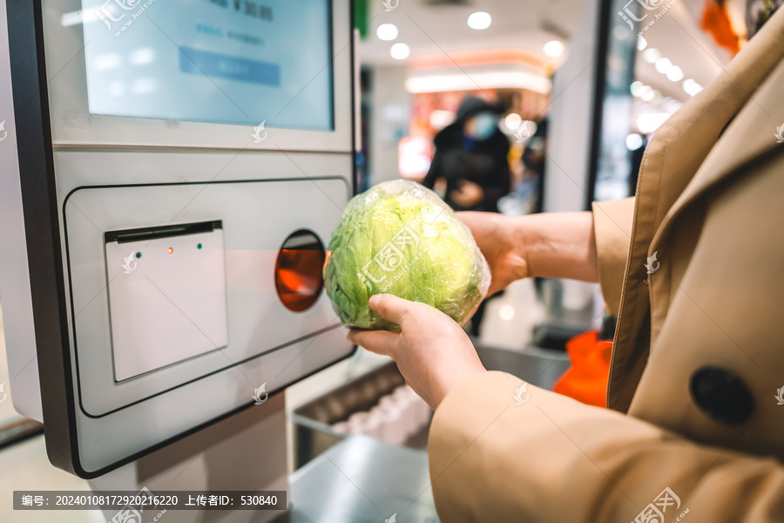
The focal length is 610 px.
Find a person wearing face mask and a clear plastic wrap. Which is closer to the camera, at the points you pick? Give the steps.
Person wearing face mask: at (471, 159), depth ≈ 247.9 cm
Clear plastic wrap: at (402, 256), depth ≈ 68.6 cm
Comparison: 68.6 < 247.9
Closer to the camera: clear plastic wrap
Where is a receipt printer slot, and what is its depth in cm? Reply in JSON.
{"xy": [165, 295], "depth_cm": 61.3}
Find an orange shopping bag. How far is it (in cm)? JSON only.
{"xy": [586, 370], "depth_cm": 113.3}
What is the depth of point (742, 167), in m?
0.502
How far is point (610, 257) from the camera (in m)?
0.878
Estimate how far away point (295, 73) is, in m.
0.768
